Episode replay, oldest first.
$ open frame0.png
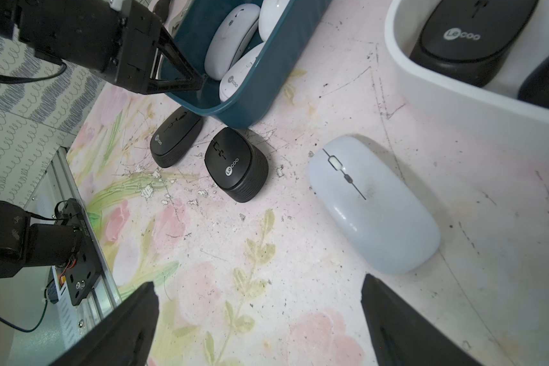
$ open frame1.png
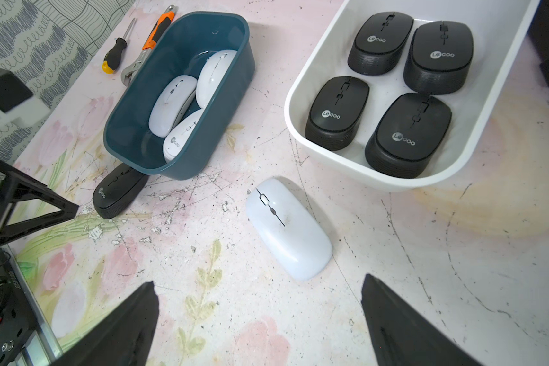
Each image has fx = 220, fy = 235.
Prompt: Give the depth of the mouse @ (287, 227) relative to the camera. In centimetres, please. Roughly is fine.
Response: 23 centimetres.

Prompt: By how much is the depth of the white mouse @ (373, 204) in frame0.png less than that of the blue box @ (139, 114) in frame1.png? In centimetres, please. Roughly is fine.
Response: 19 centimetres.

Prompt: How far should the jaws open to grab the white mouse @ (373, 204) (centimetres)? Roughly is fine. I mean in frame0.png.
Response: 6 centimetres.

